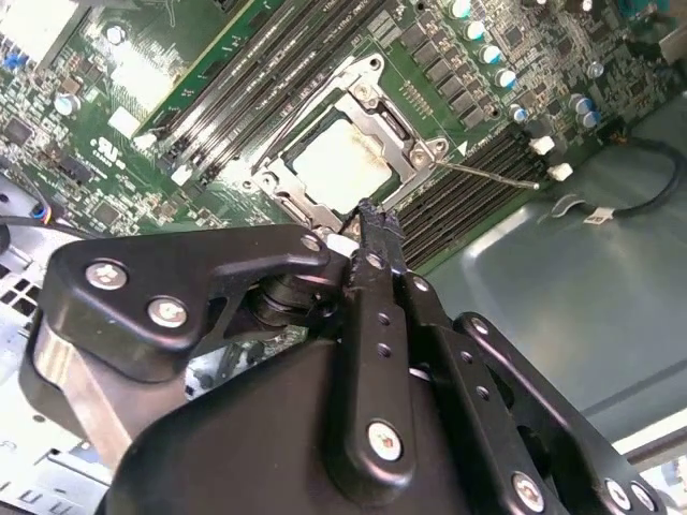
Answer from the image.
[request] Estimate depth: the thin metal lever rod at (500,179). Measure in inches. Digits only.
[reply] 9.4
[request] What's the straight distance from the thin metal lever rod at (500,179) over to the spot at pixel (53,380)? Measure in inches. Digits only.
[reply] 8.9
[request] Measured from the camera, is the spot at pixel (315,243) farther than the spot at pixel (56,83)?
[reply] no
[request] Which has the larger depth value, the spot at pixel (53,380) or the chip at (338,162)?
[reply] chip at (338,162)
